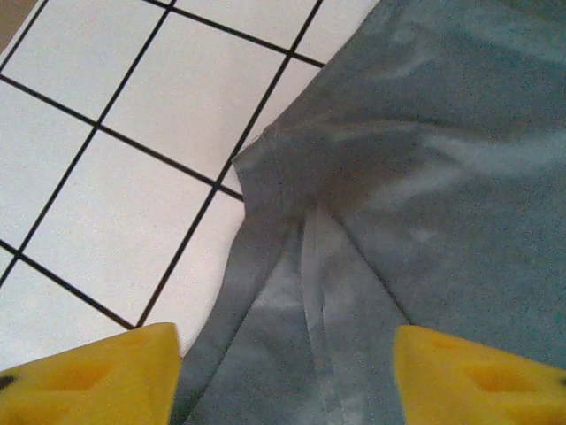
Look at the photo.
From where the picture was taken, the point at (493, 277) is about 19 cm away.
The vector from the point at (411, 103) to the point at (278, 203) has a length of 10 cm.
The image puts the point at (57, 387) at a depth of 7 cm.
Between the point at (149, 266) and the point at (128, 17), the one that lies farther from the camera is the point at (128, 17).
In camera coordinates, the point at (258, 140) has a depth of 22 cm.
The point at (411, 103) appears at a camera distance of 21 cm.
